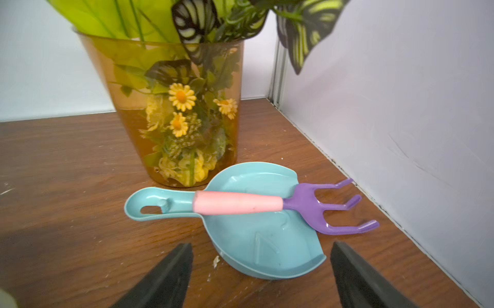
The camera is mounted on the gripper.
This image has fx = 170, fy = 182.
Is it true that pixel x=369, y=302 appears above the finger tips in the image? No.
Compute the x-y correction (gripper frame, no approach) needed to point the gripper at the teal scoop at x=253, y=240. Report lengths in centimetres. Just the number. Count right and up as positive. (-0.3, -8.0)
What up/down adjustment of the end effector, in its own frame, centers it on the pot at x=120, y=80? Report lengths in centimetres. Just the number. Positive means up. 7.4
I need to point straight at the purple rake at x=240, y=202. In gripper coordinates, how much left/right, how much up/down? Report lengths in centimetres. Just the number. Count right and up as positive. (-1.8, -5.0)
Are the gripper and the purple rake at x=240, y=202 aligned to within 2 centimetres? No.
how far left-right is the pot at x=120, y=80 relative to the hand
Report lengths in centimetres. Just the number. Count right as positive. -13.1
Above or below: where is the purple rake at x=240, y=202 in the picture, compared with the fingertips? Above.
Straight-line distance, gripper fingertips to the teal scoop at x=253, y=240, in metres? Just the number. 0.108
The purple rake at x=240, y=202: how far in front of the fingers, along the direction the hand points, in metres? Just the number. 0.096
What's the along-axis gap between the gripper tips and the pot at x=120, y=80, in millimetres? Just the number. 116
